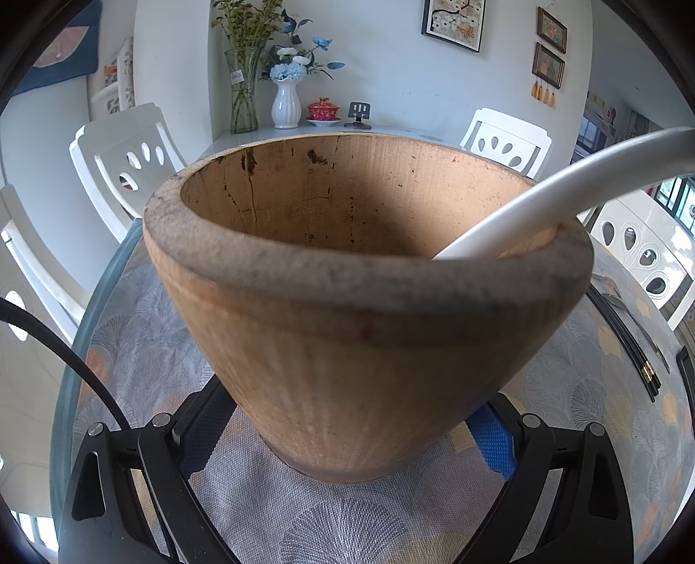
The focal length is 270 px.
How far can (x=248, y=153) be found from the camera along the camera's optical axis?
0.071 meters

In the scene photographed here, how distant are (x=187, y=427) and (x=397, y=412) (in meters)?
0.065

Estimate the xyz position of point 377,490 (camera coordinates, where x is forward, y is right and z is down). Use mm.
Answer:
(100, 15, 96)

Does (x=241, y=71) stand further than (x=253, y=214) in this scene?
Yes

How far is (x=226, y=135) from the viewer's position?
2.178ft

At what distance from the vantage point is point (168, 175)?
497 mm

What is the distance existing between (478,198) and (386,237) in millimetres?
41

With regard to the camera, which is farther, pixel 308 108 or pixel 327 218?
pixel 308 108

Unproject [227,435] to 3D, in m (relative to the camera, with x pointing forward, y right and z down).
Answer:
(0.113, -0.061, 0.076)

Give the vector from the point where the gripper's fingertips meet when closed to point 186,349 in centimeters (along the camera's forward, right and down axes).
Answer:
(1.6, -10.1, 0.4)

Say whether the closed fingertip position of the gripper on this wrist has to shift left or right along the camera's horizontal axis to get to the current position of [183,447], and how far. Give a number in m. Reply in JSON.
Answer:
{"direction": "left", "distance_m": 0.047}

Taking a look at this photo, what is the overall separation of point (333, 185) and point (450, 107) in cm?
114.7

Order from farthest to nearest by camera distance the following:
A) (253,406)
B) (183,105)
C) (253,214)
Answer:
(183,105) > (253,214) > (253,406)

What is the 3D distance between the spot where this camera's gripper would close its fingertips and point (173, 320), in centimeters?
12.6

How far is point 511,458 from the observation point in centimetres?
5.5

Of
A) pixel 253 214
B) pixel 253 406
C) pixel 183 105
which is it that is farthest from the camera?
pixel 183 105

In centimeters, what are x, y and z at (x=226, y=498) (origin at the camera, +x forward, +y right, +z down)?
(8.9, -5.7, 10.0)

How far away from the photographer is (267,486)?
0.098 meters

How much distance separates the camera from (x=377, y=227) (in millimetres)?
103

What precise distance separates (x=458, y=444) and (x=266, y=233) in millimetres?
139

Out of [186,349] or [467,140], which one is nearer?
[186,349]

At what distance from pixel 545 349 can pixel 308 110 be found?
924 mm

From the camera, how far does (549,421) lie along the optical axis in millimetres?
121

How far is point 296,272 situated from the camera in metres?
0.029

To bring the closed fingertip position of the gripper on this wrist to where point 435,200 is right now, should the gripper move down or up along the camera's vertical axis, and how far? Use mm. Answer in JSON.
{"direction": "up", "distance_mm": 66}

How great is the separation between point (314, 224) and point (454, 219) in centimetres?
5.1

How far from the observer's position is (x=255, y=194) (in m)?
0.079
